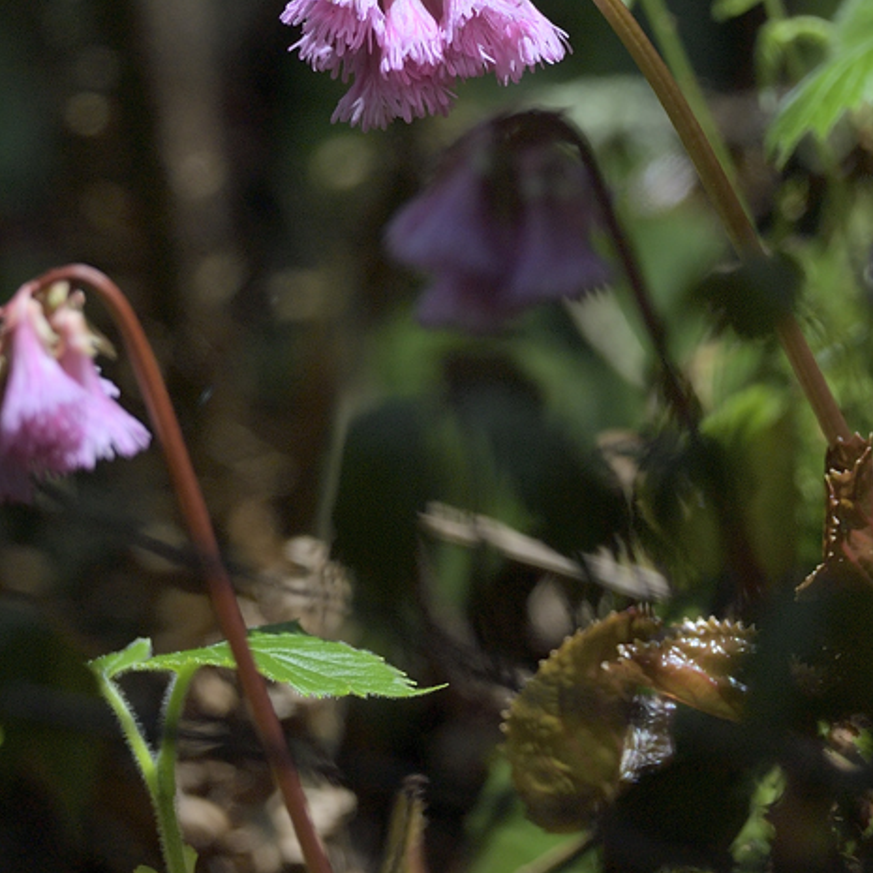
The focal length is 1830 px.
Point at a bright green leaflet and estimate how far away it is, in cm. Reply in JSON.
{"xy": [278, 665], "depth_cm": 22.0}
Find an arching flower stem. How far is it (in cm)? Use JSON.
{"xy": [731, 220], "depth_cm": 23.1}
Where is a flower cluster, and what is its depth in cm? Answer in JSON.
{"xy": [419, 8], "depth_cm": 22.4}
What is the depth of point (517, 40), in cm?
22.8
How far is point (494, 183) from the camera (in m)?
0.283
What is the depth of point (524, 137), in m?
0.279
